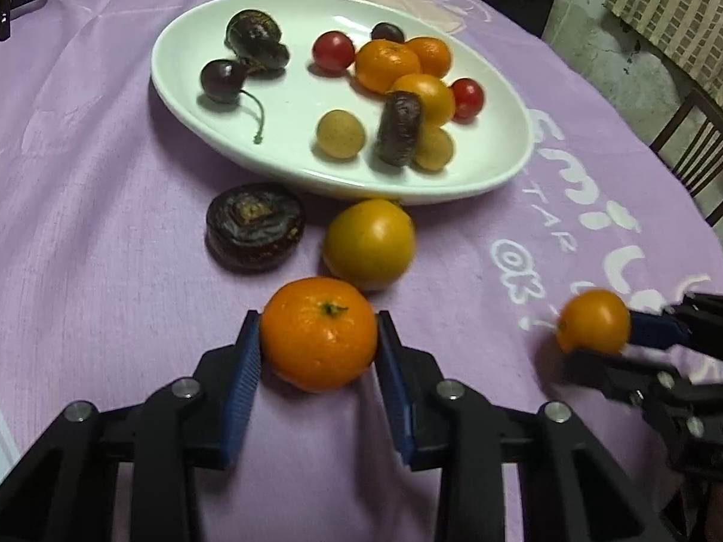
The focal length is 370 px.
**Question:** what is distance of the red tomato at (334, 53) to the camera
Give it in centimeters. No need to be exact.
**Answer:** 23 centimetres

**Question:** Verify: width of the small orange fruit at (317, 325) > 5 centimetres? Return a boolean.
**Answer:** false

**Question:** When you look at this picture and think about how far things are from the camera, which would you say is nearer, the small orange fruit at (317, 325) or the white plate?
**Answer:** the small orange fruit

